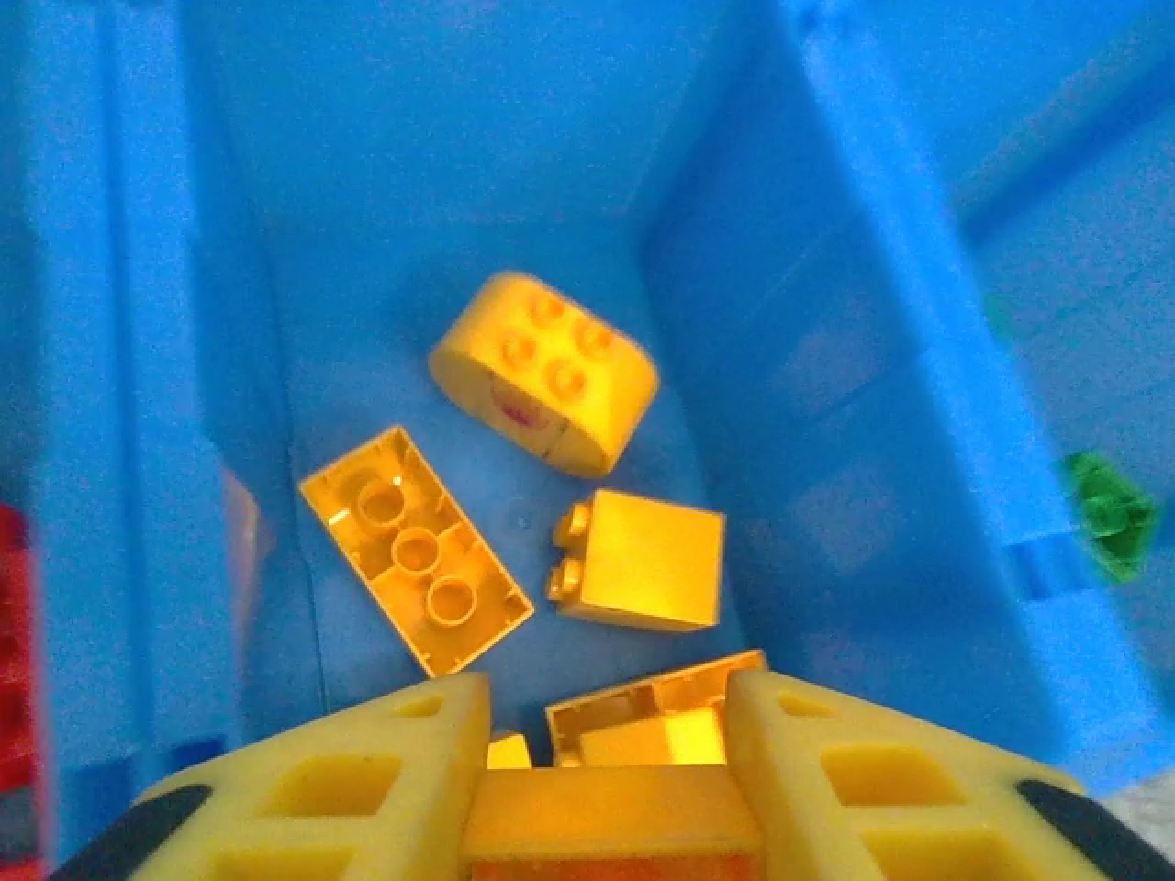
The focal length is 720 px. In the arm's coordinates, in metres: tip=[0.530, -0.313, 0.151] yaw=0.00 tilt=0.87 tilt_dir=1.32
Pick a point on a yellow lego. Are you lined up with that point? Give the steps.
Yellow lego: at (606, 817)
Where the gripper would land if lowered straight down: (580, 715)
Offset right in the image ~ -0.004 m
Offset up in the image ~ -0.011 m
Image right, in the arm's axes = (cos(yaw), sin(yaw)) = (cos(0.00), sin(0.00)) = (1.000, 0.000)
Image up, in the arm's axes = (-sin(yaw), cos(yaw)) = (0.000, 1.000)
Move = offset right * image right + offset up * image up = -0.004 * (1.000, 0.000) + (-0.011) * (0.000, 1.000) = (-0.004, -0.011) m
New position = tip + move = (0.530, -0.313) + (-0.004, -0.011) = (0.526, -0.324) m
Length of the move = sqrt((-0.004)**2 + (-0.011)**2) = 0.012 m
Lined up (within 0.02 m)? 0.012 < 0.02, so yes
